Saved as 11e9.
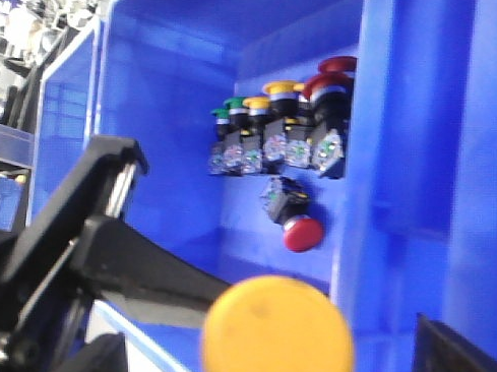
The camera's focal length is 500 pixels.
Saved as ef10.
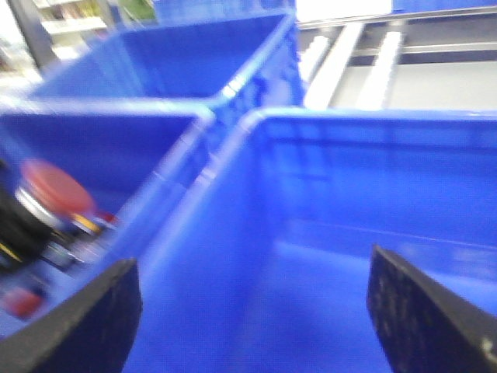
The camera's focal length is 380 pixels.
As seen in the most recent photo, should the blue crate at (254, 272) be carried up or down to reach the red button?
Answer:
up
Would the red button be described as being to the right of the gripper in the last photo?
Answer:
no
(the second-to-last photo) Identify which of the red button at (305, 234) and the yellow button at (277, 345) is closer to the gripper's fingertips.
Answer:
the yellow button
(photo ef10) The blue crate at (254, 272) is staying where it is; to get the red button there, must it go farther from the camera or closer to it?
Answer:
farther
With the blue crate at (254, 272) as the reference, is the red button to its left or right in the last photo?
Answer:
left
